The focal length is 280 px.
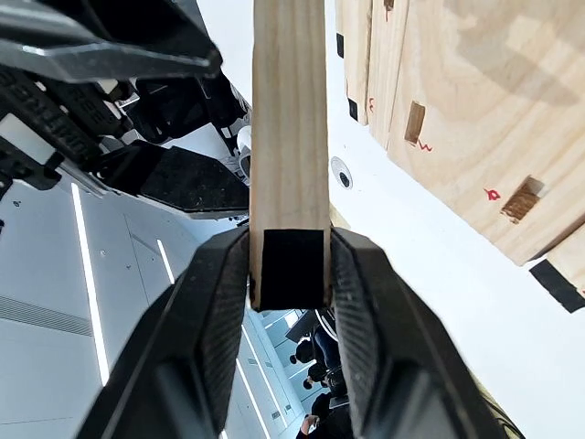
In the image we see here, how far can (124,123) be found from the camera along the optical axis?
0.496 feet

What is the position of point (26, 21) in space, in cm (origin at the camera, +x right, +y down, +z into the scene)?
(-6.2, -4.9, 6.3)

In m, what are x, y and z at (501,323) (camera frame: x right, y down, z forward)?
(0.208, 0.095, 0.274)

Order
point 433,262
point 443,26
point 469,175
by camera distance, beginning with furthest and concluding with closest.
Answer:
point 433,262
point 469,175
point 443,26

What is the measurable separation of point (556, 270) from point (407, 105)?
0.14m

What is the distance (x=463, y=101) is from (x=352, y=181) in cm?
24.9

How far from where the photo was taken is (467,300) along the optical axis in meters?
0.31

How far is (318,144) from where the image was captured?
0.10 metres

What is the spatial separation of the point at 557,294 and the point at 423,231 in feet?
0.47

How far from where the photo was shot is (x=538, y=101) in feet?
0.42

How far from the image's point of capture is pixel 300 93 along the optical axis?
10.4 cm

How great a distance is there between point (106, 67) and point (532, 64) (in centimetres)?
16.6

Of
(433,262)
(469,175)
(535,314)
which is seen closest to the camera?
(469,175)

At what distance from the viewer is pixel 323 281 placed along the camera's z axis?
93mm

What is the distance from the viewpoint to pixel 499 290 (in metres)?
0.25

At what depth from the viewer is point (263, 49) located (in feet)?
0.35

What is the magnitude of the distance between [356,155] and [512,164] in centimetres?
21.6

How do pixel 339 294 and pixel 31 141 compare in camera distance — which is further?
pixel 31 141

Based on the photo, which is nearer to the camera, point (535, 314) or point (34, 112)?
point (34, 112)

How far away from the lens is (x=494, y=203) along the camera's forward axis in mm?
179

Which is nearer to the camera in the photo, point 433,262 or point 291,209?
point 291,209

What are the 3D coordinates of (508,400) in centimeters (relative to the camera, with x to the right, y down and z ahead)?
(26.2, 20.8, 33.2)

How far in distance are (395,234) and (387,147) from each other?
15.4 cm
